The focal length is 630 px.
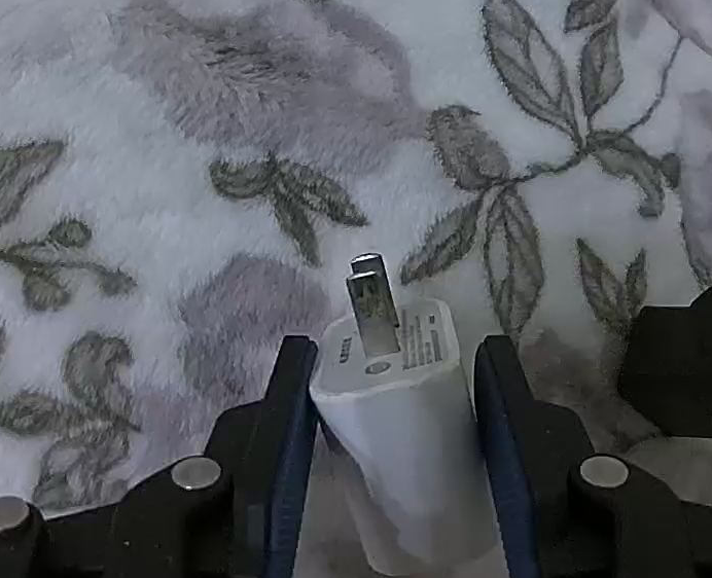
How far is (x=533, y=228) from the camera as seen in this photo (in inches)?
6.62

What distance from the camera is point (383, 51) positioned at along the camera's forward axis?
153 mm

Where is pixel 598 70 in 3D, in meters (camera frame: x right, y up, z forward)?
(0.077, 0.067, 0.181)

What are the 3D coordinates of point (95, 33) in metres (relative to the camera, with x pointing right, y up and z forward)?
(-0.060, 0.055, 0.126)

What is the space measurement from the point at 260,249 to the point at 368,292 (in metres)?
0.04

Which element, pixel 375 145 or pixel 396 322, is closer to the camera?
pixel 396 322

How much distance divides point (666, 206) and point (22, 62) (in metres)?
0.19

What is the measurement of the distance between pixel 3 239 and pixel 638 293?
17.4cm

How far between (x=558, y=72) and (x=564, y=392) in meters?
0.09

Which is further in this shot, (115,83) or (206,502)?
(115,83)

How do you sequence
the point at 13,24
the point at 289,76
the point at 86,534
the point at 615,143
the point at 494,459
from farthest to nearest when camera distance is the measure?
the point at 615,143, the point at 289,76, the point at 13,24, the point at 494,459, the point at 86,534

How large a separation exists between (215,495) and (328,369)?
0.129 ft

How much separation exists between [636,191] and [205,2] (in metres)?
0.14

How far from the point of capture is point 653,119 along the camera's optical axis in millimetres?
189

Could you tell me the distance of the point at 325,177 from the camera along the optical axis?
14.6 centimetres

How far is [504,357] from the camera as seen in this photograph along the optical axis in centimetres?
11.2

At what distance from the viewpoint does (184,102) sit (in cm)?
13.4

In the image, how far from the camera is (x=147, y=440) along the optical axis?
12.9 cm

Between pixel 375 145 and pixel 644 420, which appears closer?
pixel 375 145

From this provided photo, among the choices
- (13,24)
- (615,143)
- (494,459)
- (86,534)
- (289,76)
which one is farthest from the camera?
(615,143)

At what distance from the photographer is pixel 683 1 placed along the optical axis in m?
0.20

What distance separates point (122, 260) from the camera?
0.421 ft

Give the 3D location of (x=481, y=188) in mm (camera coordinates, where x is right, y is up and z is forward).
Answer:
(33, 26, 162)
